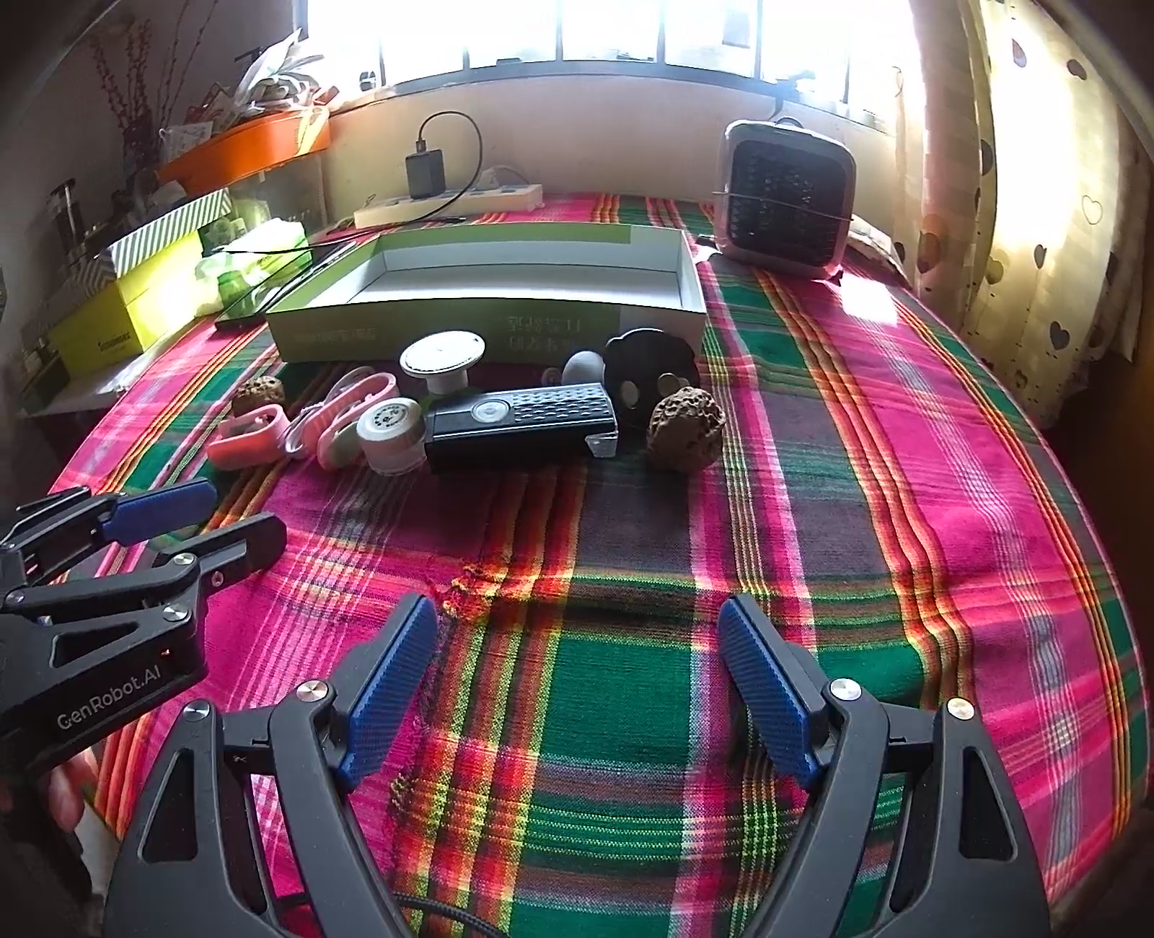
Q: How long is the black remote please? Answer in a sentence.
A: The longest measurement of the black remote is around 65 millimeters.
